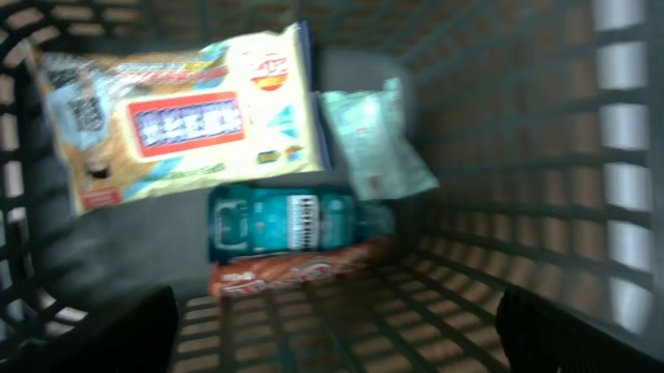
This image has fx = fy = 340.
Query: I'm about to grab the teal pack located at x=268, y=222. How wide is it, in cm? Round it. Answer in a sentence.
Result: The breadth of the teal pack located at x=268, y=222 is about 6cm.
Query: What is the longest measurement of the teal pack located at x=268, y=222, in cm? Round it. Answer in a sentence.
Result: Measured along its longest side, the teal pack located at x=268, y=222 is about 13cm.
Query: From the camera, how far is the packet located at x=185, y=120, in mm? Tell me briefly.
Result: The packet located at x=185, y=120 is at a depth of 269mm.
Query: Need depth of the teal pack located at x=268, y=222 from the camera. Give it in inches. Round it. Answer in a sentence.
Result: The estimated depth of the teal pack located at x=268, y=222 from the camera is 12in.
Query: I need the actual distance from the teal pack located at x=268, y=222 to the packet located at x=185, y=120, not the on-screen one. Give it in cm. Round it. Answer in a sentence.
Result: Taking depth into account, the teal pack located at x=268, y=222 and the packet located at x=185, y=120 are 11cm apart.
